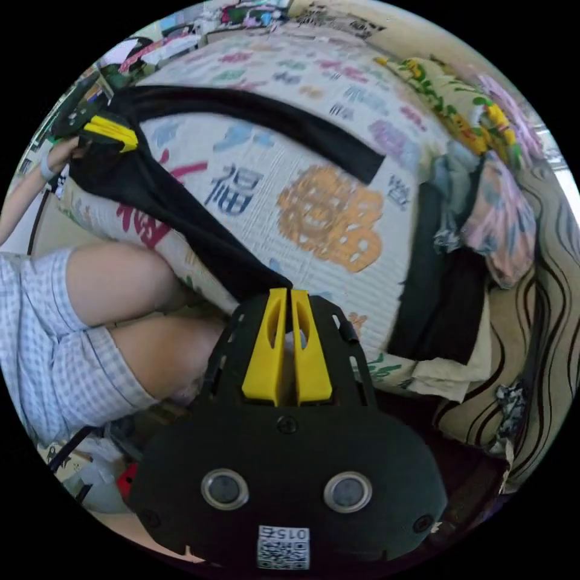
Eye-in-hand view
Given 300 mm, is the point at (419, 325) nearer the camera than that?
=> Yes.
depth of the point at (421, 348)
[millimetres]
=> 199
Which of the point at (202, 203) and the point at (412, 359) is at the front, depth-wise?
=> point at (202, 203)
